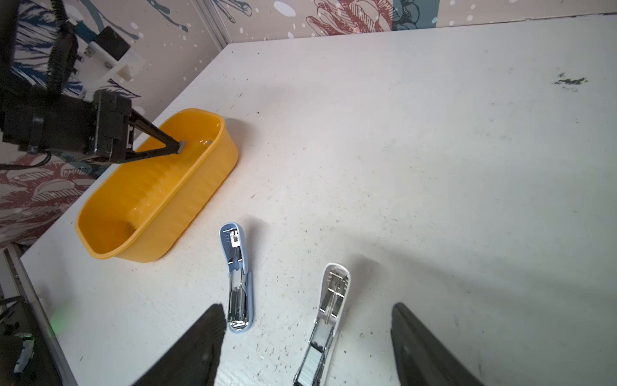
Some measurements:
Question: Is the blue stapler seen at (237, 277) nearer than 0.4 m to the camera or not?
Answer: Yep

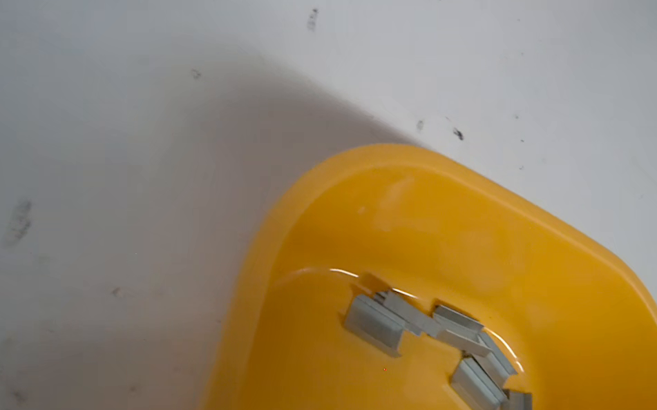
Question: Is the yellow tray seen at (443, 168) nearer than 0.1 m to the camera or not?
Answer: Nope

